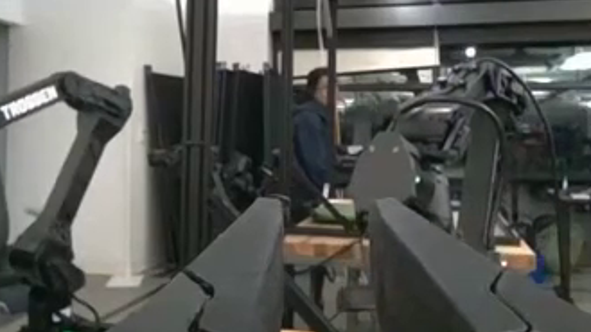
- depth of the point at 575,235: 4.04 m
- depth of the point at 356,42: 4.65 m
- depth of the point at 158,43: 4.46 m
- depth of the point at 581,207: 3.74 m
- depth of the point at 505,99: 0.75 m
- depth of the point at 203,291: 0.07 m
